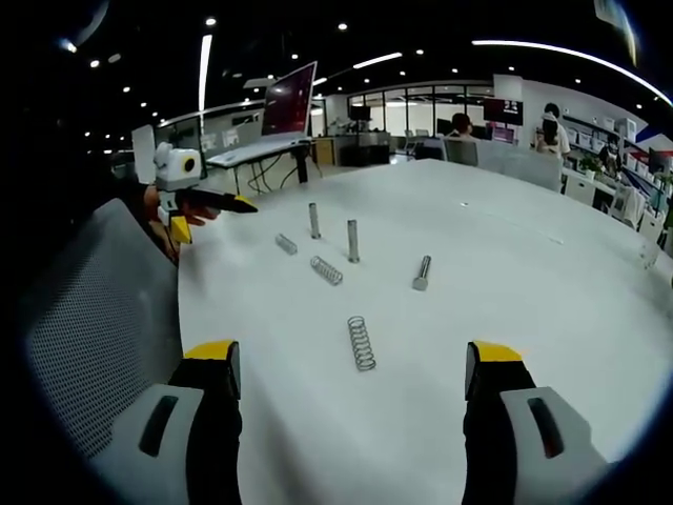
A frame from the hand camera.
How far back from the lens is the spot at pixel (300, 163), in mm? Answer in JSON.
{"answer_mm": 787}
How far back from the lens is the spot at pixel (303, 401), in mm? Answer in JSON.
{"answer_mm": 137}
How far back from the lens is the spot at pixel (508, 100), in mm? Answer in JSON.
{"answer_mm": 1832}
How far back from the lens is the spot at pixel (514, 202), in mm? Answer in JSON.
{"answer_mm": 491}
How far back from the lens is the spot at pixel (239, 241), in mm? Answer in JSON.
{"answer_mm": 379}
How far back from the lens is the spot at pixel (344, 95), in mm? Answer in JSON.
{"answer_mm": 4917}
